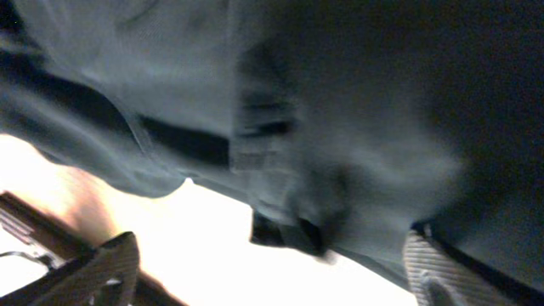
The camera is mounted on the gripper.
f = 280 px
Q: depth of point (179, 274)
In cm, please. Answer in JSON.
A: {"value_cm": 26.8}
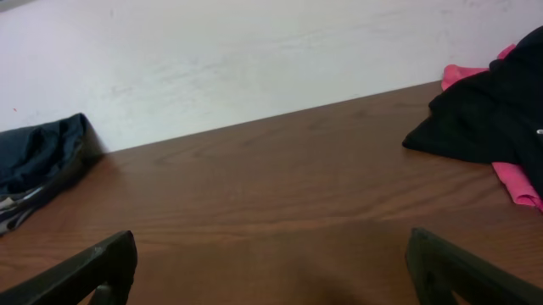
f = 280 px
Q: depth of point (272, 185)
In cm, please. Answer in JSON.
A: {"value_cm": 40.2}
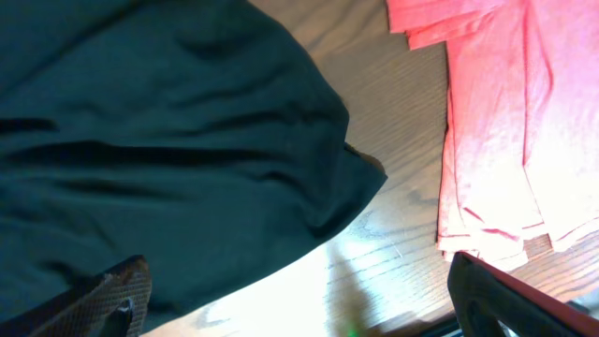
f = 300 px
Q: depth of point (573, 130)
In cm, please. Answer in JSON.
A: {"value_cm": 35.0}
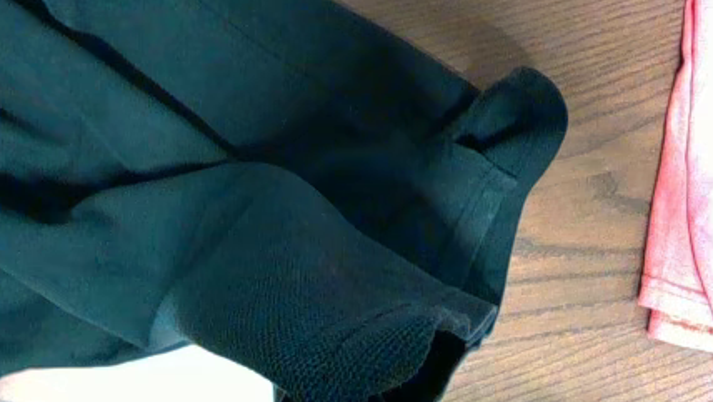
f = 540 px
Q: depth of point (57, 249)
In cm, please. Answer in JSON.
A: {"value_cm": 29.3}
